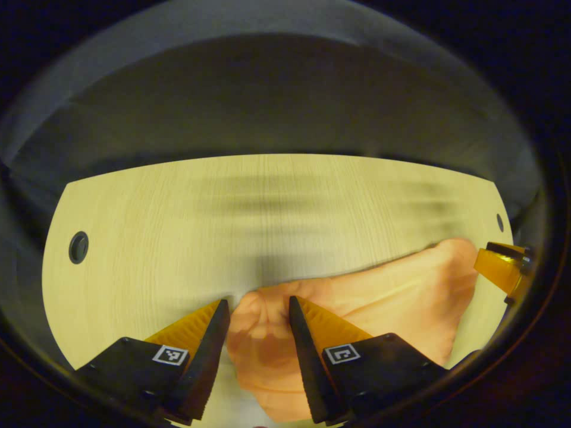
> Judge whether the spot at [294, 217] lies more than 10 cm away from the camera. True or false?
True.
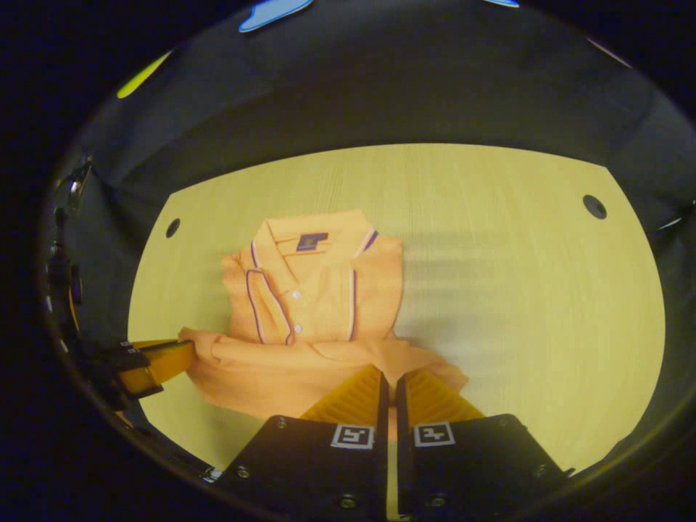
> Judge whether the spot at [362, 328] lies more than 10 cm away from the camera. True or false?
True.
